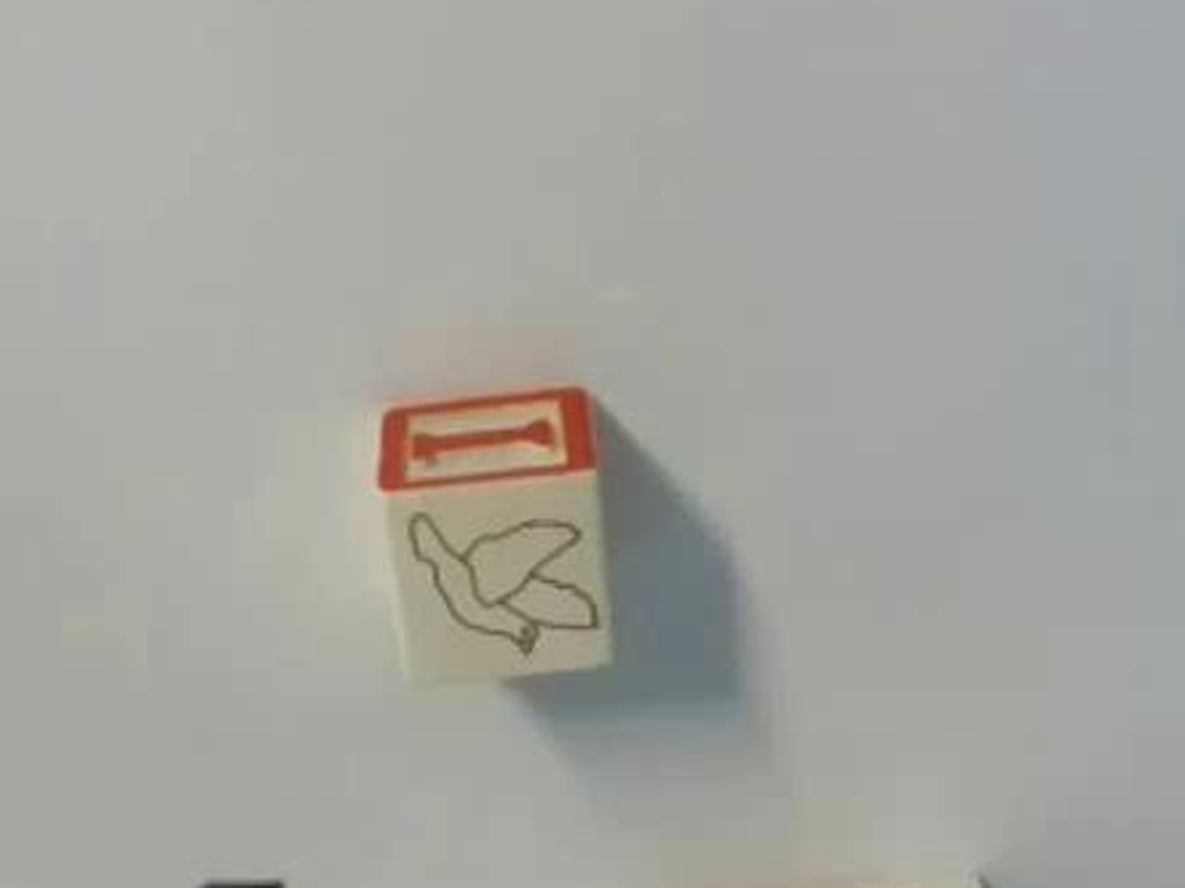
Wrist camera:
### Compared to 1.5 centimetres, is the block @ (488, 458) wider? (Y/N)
Y.

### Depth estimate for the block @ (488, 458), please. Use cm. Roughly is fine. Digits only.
26

